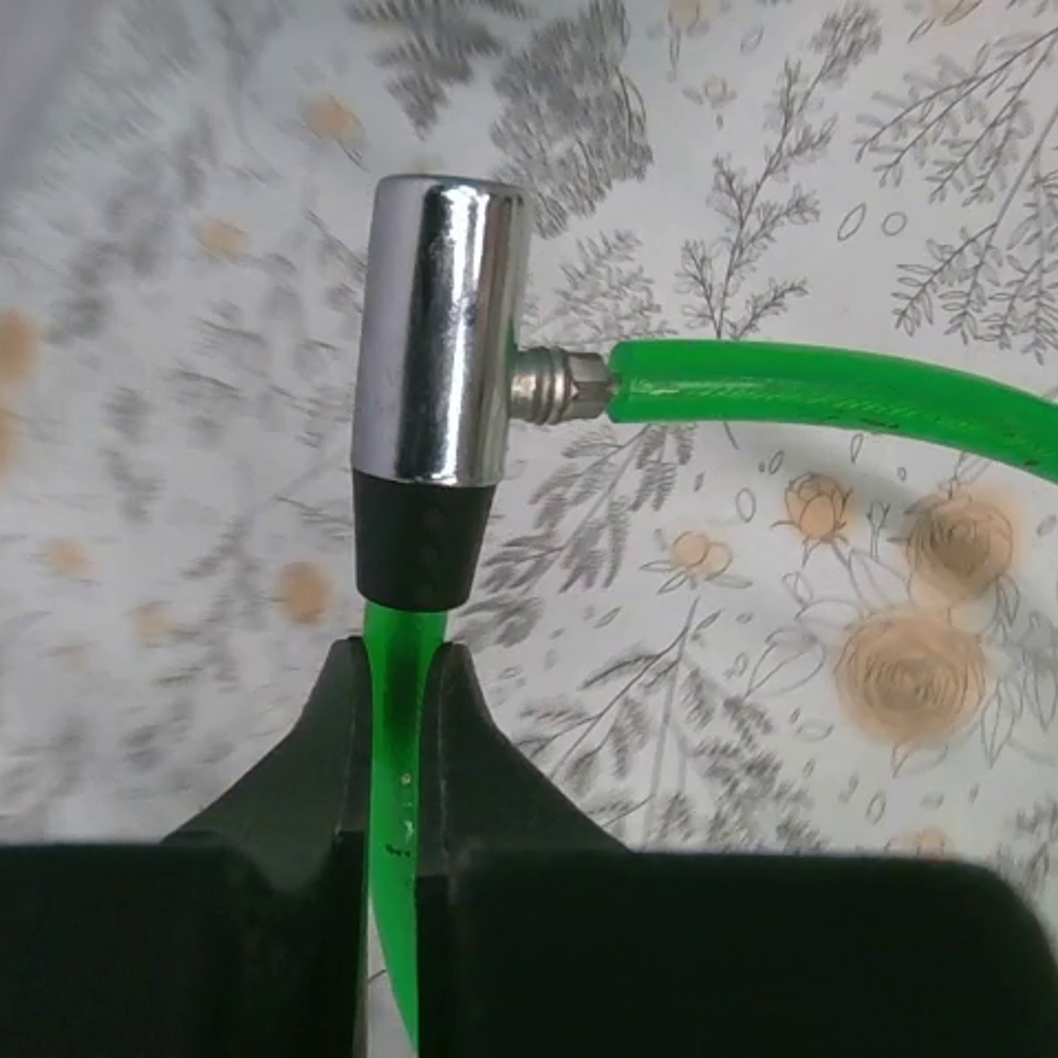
Tell me how far into the scene the shiny silver barrel sits, measured from the camera. That's 11.7 centimetres.
How broad is the shiny silver barrel? Somewhere near 2.0 centimetres.
real length of the shiny silver barrel? Somewhere around 3.9 centimetres.
